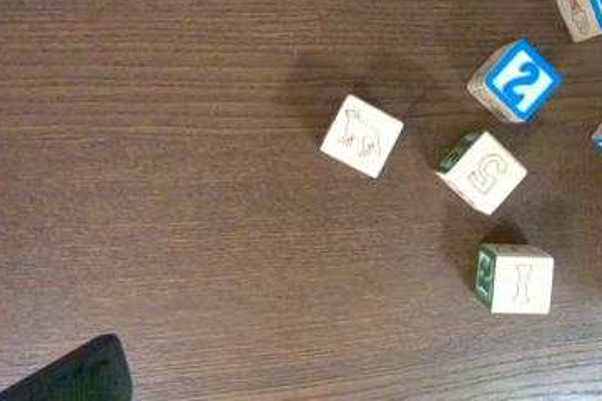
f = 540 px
### From the camera's view, does the pale cube at pixel column 365, row 130 sit to the right or to the left of the numbered cube at pixel column 483, row 172?
Left.

### Is the measured width of the pale cube at pixel column 365, row 130 above 2 cm?
Yes.

